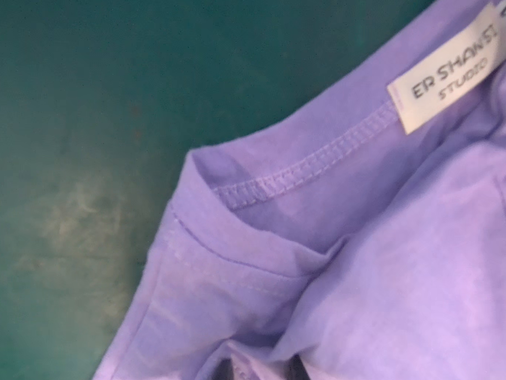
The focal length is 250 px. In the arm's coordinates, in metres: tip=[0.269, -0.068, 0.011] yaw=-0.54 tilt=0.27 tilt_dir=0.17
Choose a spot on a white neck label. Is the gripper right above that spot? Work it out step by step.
White neck label: at (448, 77)
Spot straight below the gripper: (260, 361)
Offset right in the image ~ 0.057 m
Offset up in the image ~ 0.091 m
Image right, in the arm's axes = (cos(yaw), sin(yaw)) = (cos(-0.54), sin(-0.54)) = (0.858, -0.514)
Image up, in the arm's axes = (-sin(yaw), cos(yaw)) = (0.514, 0.858)
Move = offset right * image right + offset up * image up = 0.057 * (0.858, -0.514) + 0.091 * (0.514, 0.858) = (0.096, 0.049) m
Target = tip + move = (0.269, -0.068) + (0.096, 0.049) = (0.365, -0.019) m
Distance to move = sqrt(0.096**2 + 0.049**2) = 0.108 m
Lined up (within 0.02 m)? 0.108 >= 0.02, so no
